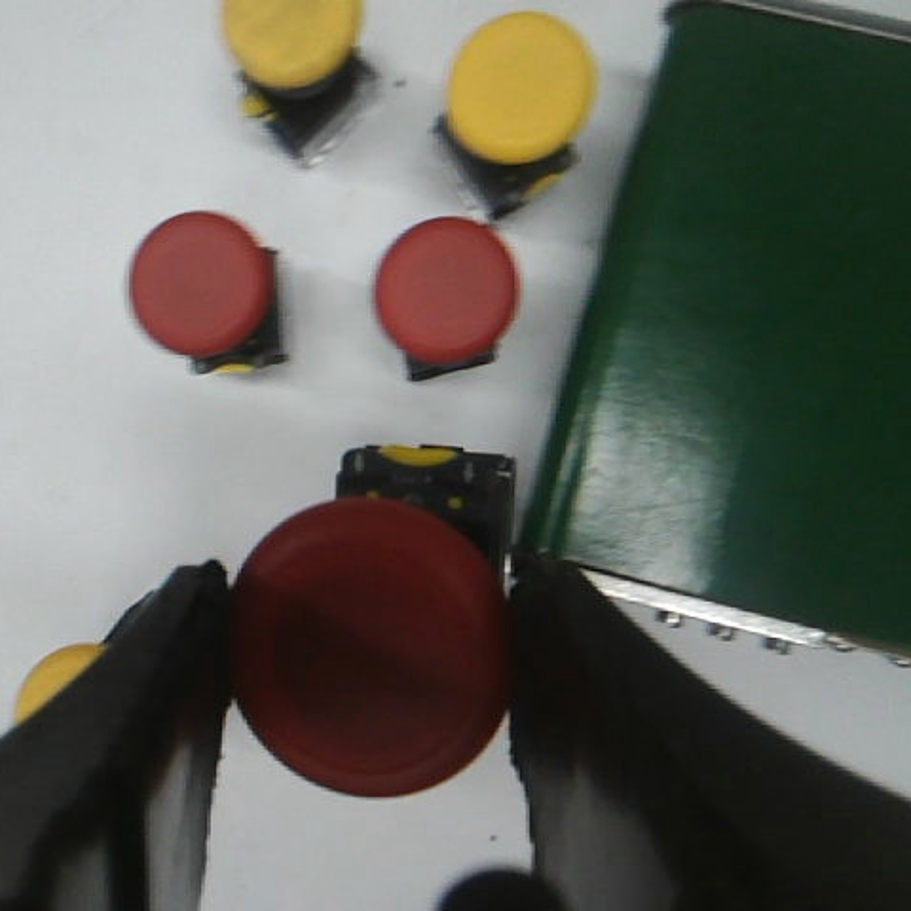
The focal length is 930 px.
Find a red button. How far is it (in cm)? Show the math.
Location: (369, 627)
Opposite edges: (371, 500), (371, 796)
Size in pixels = 796 - 500 = 296 px
True size ≈ 3.7 cm
Distance = focal length * true size / size in pixels = 930 * 3.7 / 296 = 11.6 cm
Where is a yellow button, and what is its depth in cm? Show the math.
Location: (520, 93)
Opposite edges: (448, 87), (594, 87)
Size in pixels = 594 - 448 = 146 px
True size ≈ 3.7 cm
Distance = focal length * true size / size in pixels = 930 * 3.7 / 146 = 23.6 cm
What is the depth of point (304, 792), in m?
0.316
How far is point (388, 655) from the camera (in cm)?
11.7
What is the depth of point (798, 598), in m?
0.239
